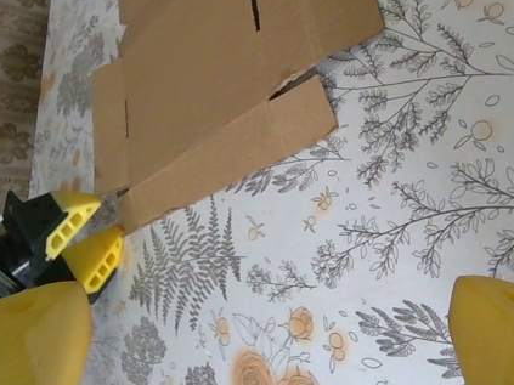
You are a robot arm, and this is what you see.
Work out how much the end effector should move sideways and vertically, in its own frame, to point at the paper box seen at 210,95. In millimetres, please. left: 39 mm and down: 59 mm
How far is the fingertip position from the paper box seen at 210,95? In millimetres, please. 269 mm
